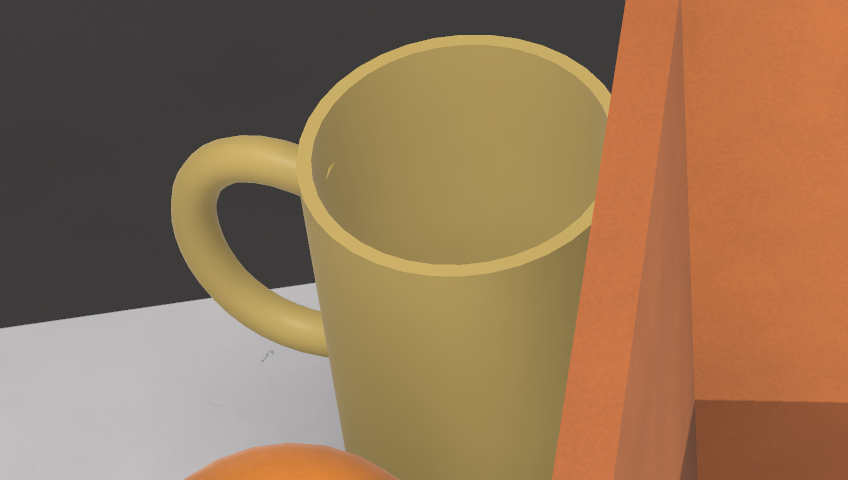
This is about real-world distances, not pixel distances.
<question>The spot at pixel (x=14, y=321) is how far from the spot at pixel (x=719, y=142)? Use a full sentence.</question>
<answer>Measured in 3D, the distance from the spot at pixel (x=719, y=142) to the spot at pixel (x=14, y=321) is 0.337 m.</answer>
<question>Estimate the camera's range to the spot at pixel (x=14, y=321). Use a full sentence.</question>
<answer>In camera coordinates, the spot at pixel (x=14, y=321) has a depth of 0.822 m.</answer>
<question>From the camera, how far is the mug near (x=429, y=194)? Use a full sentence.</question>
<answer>The mug near (x=429, y=194) lies at roughly 0.643 m from the camera.</answer>
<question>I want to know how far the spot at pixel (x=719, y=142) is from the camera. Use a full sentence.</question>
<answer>Judging by eye, the spot at pixel (x=719, y=142) is 0.531 m from the camera.</answer>
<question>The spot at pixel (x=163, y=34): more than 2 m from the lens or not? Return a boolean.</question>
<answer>false</answer>
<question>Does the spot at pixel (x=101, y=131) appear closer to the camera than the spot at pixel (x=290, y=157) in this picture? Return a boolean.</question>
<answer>false</answer>
